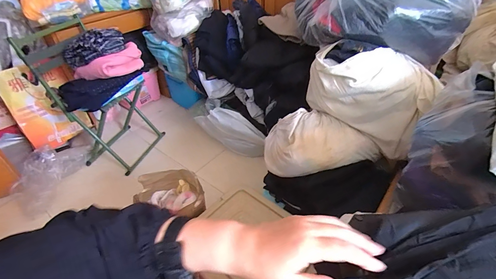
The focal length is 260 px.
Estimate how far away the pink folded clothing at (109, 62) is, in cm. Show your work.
Opposite edges: (76, 78), (138, 48)
Real size ≈ 31.3 cm
Apparent size = √((138 − 76)² + (78 − 48)²) = 69 px
Depth = focal length × real size ÷ apparent size = 260 × 31.3 ÷ 69 = 117.9 cm
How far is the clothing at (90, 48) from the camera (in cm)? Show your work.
Opposite edges: (63, 58), (123, 34)
Real size ≈ 28.4 cm
Apparent size = √((123 − 63)² + (58 − 34)²) = 65 px
Depth = focal length × real size ÷ apparent size = 260 × 28.4 ÷ 65 = 113.6 cm
